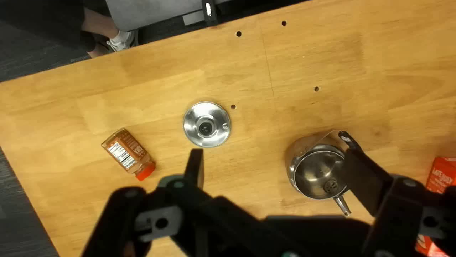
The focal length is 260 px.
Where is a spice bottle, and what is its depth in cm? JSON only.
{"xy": [121, 145], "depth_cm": 51.2}
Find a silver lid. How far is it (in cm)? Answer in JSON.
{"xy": [206, 118], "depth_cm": 50.5}
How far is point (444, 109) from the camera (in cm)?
47.8
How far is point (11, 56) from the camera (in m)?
1.350
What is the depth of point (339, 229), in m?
0.090
